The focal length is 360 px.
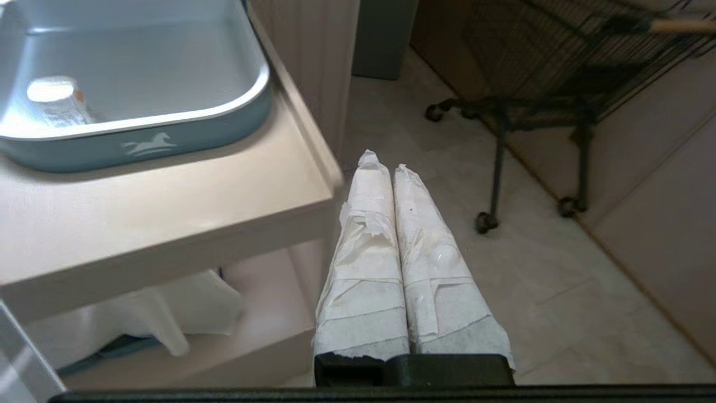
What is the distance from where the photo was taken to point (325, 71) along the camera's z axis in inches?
45.33

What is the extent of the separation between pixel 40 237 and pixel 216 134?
21.4 centimetres

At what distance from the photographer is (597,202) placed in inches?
62.55

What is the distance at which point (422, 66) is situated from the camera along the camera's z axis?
7.592ft

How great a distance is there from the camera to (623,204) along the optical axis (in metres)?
1.481

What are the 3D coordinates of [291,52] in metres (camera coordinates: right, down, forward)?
(-0.197, -0.435, 1.055)

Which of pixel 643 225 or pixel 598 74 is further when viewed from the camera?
pixel 643 225

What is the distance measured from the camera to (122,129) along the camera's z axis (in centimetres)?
41.1

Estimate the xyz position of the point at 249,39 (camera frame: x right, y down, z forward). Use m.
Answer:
(-0.166, -0.247, 0.550)

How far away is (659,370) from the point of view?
4.404 feet

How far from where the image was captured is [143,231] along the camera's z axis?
15.59 inches

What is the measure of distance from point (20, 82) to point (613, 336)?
72.45 inches

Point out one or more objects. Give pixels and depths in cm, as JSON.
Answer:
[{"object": "table", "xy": [167, 195], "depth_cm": 43.0}, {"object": "tray", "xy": [140, 134], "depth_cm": 42.3}]

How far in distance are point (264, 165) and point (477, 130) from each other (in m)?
1.765

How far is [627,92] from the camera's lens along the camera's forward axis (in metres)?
1.234

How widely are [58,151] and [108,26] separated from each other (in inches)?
12.53

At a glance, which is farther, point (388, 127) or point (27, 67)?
point (388, 127)
